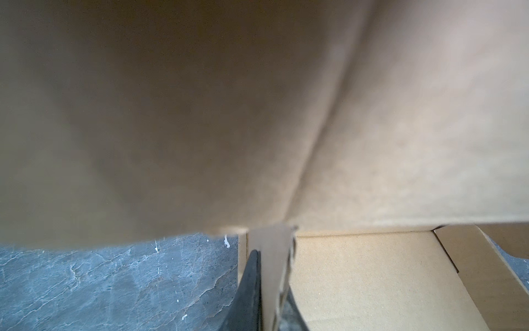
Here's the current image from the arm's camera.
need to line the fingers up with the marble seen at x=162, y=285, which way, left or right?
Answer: Looks like left.
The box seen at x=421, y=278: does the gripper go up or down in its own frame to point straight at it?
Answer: Shift down.
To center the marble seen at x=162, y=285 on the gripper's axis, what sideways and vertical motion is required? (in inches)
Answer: Go 3.9 in left and 4.1 in down.
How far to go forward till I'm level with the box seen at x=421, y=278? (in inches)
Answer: Approximately 2.0 in.
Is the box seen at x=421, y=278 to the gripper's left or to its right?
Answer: That's right.
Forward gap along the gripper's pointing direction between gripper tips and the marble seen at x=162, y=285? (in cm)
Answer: Something like 5.2 cm.
